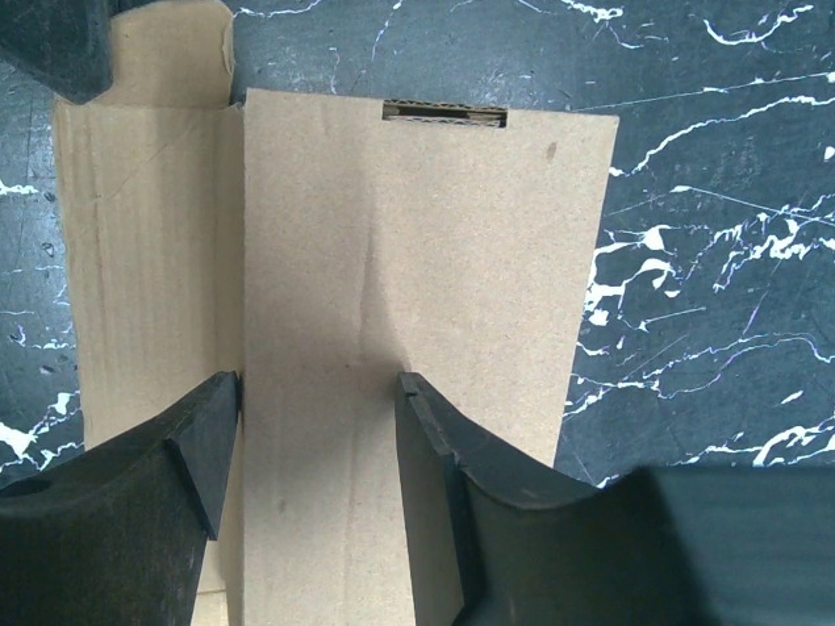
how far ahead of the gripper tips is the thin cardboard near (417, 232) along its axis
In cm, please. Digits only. 2.1
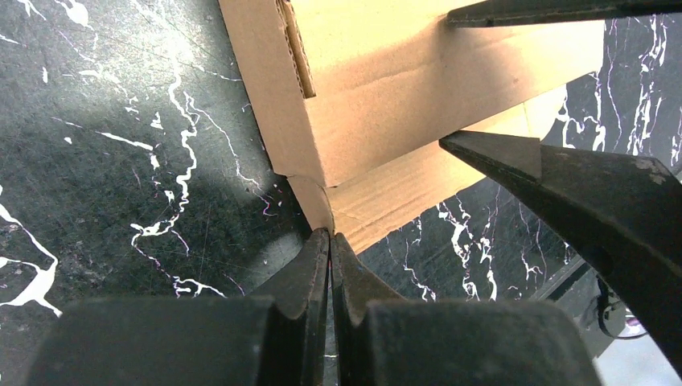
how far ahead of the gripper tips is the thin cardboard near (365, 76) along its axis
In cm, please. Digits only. 2.4
